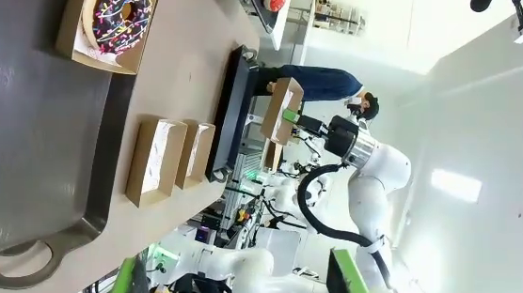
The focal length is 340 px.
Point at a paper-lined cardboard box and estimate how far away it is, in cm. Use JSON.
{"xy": [287, 95], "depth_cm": 75.4}
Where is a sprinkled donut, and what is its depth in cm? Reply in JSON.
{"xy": [112, 30], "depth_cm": 31.5}
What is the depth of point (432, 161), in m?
3.330
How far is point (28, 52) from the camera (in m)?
0.259
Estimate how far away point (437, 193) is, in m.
3.030
